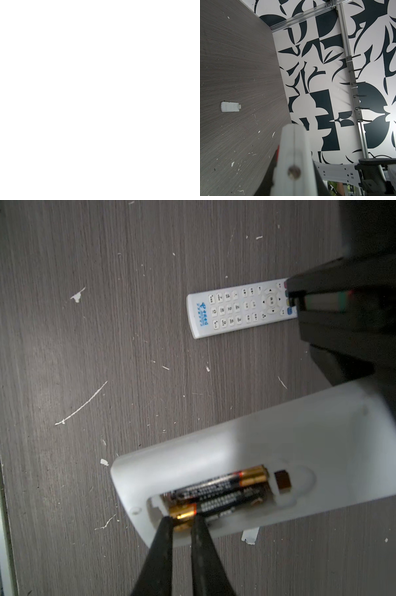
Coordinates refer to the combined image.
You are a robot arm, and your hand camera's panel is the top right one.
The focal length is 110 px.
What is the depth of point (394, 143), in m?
0.700
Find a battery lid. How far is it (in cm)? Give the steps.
Position in the image: (230, 107)
Edge pixels: (220, 106), (241, 106)
Apparent size = 241 - 220 = 21 px
True size ≈ 5.8 cm
Distance = focal length × true size / apparent size = 110 × 5.8 / 21 = 30.4 cm
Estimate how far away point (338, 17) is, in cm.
68.2
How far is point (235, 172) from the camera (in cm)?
29.1
